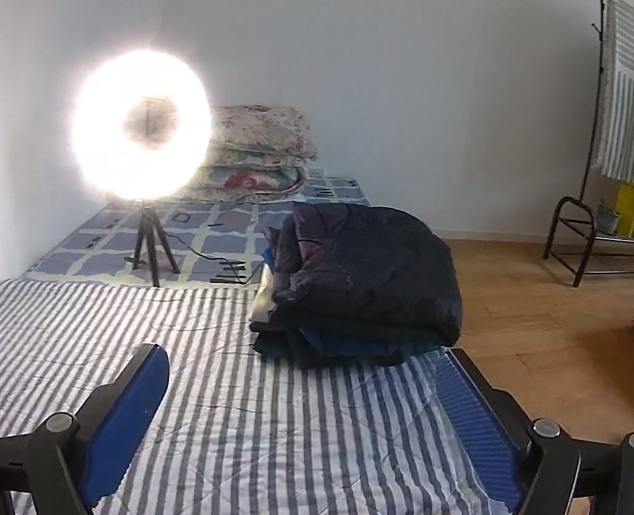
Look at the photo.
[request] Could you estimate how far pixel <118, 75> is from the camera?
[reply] I'd estimate 0.590 m.
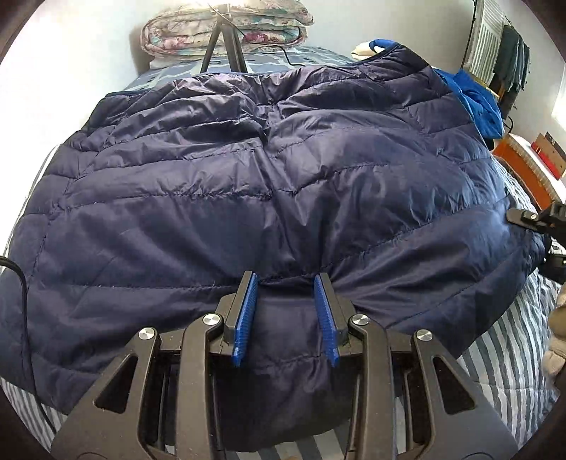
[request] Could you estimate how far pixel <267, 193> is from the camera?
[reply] I'd estimate 0.144 m.
